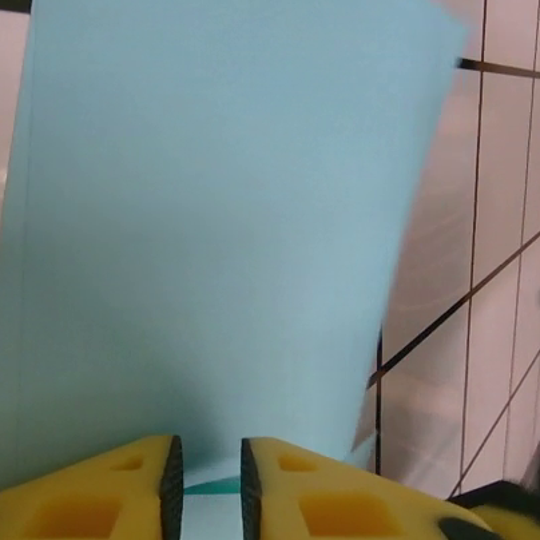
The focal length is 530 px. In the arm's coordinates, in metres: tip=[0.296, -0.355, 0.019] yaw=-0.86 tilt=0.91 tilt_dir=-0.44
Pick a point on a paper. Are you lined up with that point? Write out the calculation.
Paper: pixel (206, 211)
Where the gripper would land if lowered vertically: (169, 442)
Offset right in the image ≈ 0.011 m
Offset up in the image ≈ 0.043 m
Image right, in the arm's axes = (cos(yaw), sin(yaw)) = (cos(-0.86), sin(-0.86)) = (0.652, -0.758)
Image up, in the arm's axes = (-sin(yaw), cos(yaw)) = (0.758, 0.652)
Move = offset right · image right + offset up · image up = 0.011 · (0.652, -0.758) + 0.043 · (0.758, 0.652) = (0.040, 0.020) m
Target = tip + move = (0.296, -0.355) + (0.040, 0.020) = (0.336, -0.335) m
Length of the move = √(0.040² + 0.020²) = 0.045 m
Lined up (within 0.02 m)? 0.045 ≥ 0.02, so no
